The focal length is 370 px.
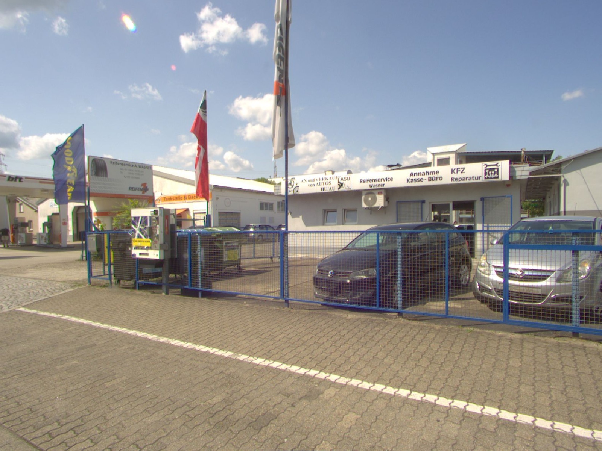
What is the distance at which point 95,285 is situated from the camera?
9291 millimetres

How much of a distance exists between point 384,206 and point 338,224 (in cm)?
240

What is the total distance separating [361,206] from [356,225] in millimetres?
803

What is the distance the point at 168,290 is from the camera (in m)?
8.10

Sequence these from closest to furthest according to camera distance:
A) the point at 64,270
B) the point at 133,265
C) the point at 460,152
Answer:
the point at 133,265, the point at 64,270, the point at 460,152

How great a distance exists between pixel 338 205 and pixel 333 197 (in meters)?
0.41

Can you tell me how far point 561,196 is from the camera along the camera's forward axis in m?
31.8

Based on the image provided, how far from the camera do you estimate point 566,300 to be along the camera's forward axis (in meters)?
4.92

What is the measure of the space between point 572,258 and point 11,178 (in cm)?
3074

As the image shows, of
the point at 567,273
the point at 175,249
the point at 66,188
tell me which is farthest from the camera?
the point at 66,188

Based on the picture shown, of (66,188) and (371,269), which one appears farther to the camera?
(66,188)

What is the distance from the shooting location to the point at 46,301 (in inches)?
288

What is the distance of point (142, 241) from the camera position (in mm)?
7796

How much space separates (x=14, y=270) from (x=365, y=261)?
1316 centimetres

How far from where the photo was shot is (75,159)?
1704cm

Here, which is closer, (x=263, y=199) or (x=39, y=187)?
(x=39, y=187)

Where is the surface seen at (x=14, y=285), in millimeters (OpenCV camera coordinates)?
(-7366, 1474, 9435)

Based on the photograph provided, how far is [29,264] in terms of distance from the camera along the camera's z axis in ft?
48.9

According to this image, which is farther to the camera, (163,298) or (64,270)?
(64,270)

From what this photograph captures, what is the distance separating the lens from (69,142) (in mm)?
16953

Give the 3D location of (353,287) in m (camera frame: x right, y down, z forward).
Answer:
(0.81, 0.92, 5.67)

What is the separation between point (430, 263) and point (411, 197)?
9817 millimetres

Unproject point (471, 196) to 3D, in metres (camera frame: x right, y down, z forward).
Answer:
(6.15, -0.99, 13.36)
